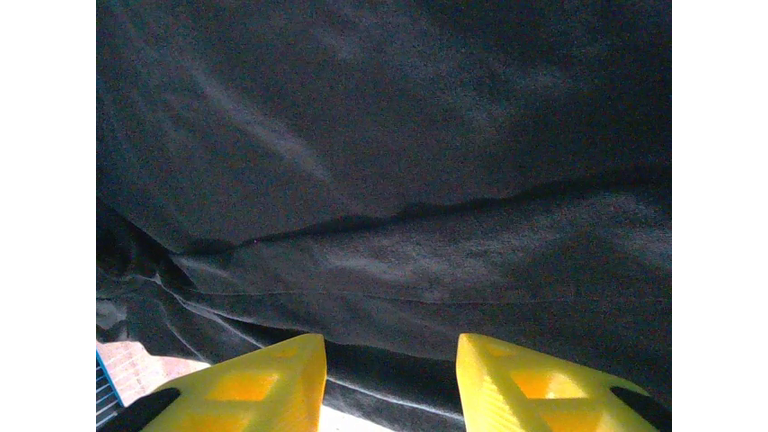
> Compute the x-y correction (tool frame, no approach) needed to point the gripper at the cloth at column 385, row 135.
2 millimeters to the left and 36 millimeters up, roughly.
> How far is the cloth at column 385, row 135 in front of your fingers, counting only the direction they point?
Estimated 89 millimeters.
